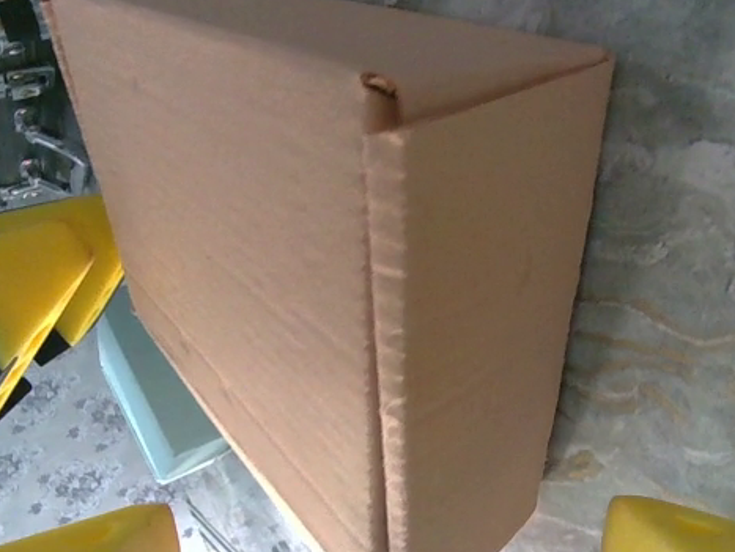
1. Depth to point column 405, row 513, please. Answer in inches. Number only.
3.9
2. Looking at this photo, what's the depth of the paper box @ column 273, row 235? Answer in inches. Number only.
3.9
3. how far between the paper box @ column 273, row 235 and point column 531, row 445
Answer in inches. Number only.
2.5
